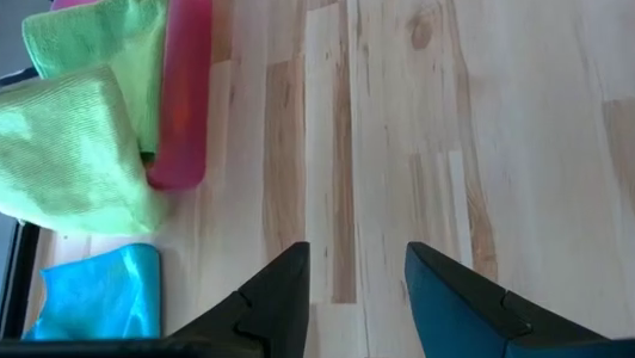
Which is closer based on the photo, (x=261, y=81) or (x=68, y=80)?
(x=68, y=80)

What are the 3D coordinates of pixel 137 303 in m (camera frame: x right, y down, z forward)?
(-0.166, 0.115, 0.355)

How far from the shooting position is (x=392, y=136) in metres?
0.318

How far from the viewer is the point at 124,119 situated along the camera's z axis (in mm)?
304

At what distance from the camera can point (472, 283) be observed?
7.7cm

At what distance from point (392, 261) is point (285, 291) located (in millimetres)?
231

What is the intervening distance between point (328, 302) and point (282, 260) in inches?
9.00

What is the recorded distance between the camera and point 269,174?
35.7cm

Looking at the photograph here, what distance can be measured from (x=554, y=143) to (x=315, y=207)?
0.186 meters

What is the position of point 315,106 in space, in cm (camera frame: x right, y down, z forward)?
(-0.1, -6.5, 35.6)

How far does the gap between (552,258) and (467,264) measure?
0.176 ft

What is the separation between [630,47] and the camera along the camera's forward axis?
262 millimetres

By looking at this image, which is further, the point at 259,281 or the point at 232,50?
the point at 232,50

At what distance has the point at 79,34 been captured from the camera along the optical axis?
0.386 metres

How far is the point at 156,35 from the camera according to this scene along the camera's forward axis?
366 millimetres

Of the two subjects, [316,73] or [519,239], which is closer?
[519,239]

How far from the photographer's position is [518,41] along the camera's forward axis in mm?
295

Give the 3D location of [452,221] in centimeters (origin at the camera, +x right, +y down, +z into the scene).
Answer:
(10.0, 3.1, 28.0)

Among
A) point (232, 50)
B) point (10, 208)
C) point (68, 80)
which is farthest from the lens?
point (232, 50)

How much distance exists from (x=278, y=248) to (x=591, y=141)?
24.8cm

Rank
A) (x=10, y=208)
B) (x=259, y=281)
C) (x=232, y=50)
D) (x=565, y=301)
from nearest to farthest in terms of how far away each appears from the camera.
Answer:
(x=259, y=281), (x=565, y=301), (x=10, y=208), (x=232, y=50)

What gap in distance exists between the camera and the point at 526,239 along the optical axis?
0.257 metres

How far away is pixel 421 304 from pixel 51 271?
0.479 metres
